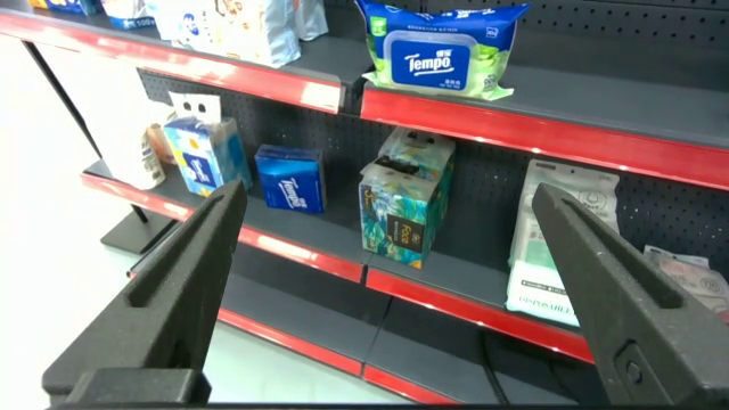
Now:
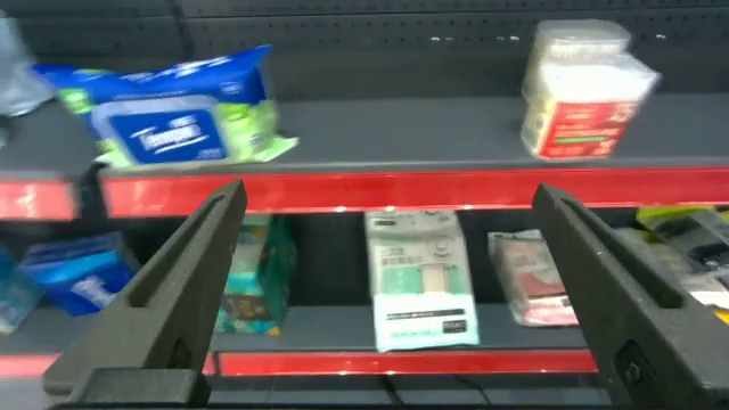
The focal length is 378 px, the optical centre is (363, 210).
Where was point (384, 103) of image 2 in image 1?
[593, 79]
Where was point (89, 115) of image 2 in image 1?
[383, 38]
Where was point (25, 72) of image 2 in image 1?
[320, 11]
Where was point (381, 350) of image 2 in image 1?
[509, 308]
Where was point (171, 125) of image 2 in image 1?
[435, 55]
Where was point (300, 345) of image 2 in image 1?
[436, 282]
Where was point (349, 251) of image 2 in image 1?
[493, 223]
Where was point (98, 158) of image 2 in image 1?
[365, 74]
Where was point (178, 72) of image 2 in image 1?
[457, 15]
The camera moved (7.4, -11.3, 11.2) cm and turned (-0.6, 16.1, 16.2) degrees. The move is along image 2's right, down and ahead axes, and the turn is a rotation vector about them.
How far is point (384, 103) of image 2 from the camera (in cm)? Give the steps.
Match in image 1: (593, 79)
Lens distortion: small
With the camera's turn undone = (593, 79) rotated by (0.6, -16.1, -16.2) degrees = (428, 49)
Shift in y = 49 − 103 = -54 px
Pixels from centre = 49 − 210 = -161 px
Depth = (focal length × move down − pixels from centre × move ahead) ÷ shift = (378 × (-11.3) − (-161) × 11.2) ÷ (-54) = (-4271.4 − (-1803.2)) ÷ (-54) = -2468.2 ÷ (-54) = 45.7 cm
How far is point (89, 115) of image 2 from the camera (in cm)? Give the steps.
Match in image 1: (383, 38)
Lens distortion: small
With the camera's turn undone = (383, 38) rotated by (0.6, -16.1, -16.2) degrees = (224, 42)
Shift in x = 224 − 89 = 135 px
Pixels from centre = 224 − 363 = -139 px
Depth = (focal length × move right − pixels from centre × move ahead) ÷ shift = (378 × 7.4 − (-139) × 11.2) ÷ 135 = (2797.2 − (-1556.8)) ÷ 135 = 4354 ÷ 135 = 32.3 cm
